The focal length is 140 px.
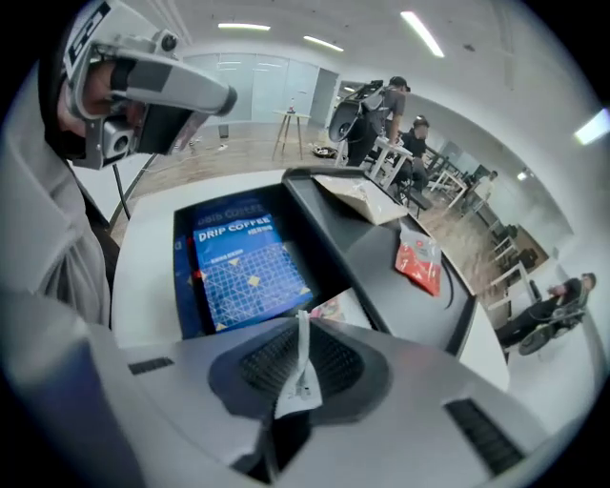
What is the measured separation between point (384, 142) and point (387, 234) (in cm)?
185.7

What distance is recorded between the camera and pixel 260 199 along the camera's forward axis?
164mm

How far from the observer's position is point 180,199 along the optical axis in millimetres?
204

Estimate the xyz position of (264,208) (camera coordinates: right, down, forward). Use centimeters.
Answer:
(-5.4, -4.9, 17.6)

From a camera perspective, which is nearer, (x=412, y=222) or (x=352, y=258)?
(x=352, y=258)

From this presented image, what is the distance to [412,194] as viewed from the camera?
4.544 feet

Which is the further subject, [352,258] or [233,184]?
[233,184]

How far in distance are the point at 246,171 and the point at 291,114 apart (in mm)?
1011

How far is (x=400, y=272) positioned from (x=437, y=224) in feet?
9.543

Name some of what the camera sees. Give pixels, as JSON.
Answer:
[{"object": "thin white packet", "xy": [302, 375]}]

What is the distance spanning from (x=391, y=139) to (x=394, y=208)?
1.784 m

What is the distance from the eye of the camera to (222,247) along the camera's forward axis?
5.63 inches

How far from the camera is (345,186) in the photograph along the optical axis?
0.152m

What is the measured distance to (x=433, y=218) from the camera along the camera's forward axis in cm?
207.0

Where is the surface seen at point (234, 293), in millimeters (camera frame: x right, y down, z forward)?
(-70, 45, 129)

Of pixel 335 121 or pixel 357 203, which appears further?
pixel 335 121

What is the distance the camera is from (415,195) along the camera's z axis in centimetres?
139.5

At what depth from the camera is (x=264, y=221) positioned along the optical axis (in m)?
0.172
